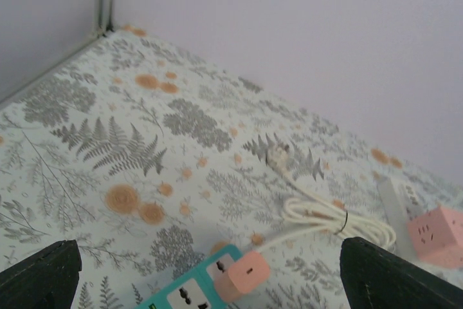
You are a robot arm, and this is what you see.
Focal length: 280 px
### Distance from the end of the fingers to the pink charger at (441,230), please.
approximately 16.8 inches

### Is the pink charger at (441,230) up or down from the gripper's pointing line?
down

